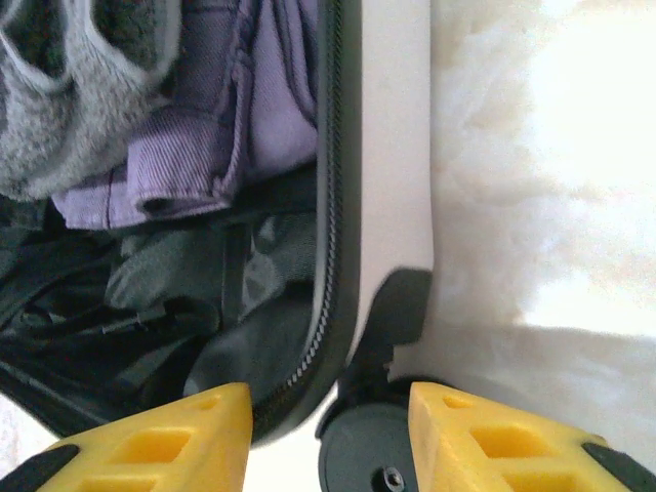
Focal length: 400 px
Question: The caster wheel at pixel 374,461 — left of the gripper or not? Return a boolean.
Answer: False

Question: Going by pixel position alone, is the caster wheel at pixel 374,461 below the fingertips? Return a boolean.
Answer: True.

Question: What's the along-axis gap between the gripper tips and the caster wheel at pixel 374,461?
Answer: Approx. 0.024 m.

